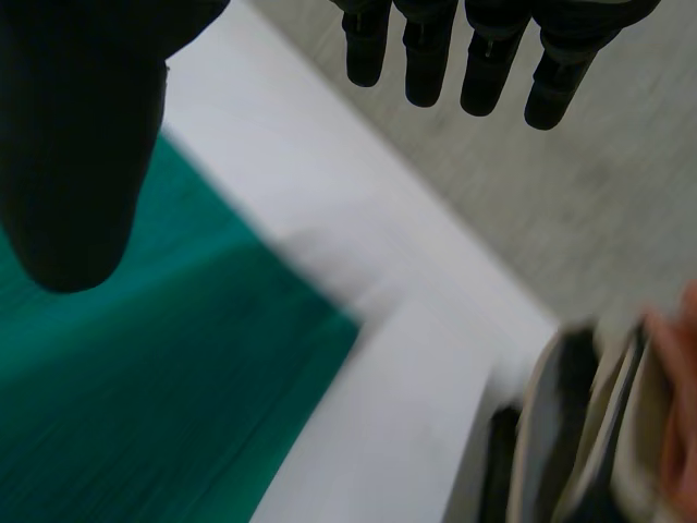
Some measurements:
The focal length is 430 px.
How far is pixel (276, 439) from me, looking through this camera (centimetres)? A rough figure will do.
The distance from the camera to pixel (276, 439) is 19 cm.
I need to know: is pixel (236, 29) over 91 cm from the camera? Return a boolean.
False
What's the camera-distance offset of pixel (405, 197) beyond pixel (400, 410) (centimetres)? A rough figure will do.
In this image, pixel (405, 197) is behind pixel (400, 410) by roughly 26 cm.
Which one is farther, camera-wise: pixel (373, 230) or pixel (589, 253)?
Between pixel (589, 253) and pixel (373, 230), the one that lies farther from the camera is pixel (589, 253).
